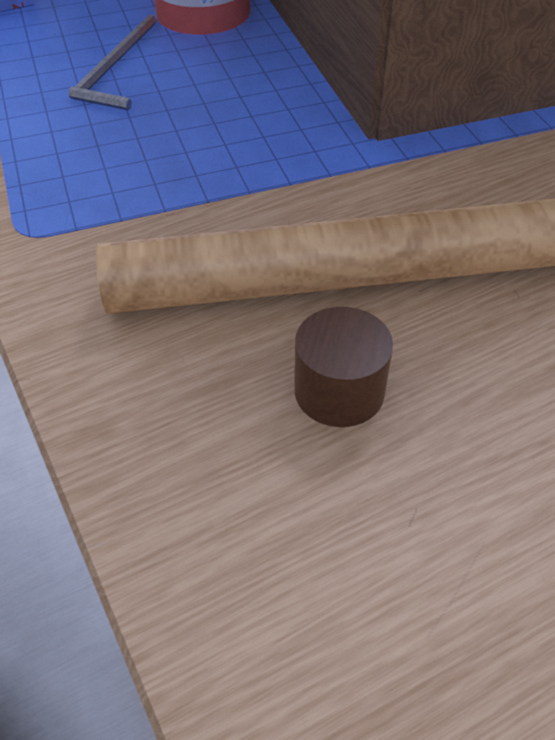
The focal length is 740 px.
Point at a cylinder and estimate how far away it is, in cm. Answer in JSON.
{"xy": [342, 366], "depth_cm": 22.3}
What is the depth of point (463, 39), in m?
0.314
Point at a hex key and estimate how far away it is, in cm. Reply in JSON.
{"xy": [105, 66], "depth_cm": 37.7}
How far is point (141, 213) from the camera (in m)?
0.307
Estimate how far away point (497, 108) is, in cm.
34.7
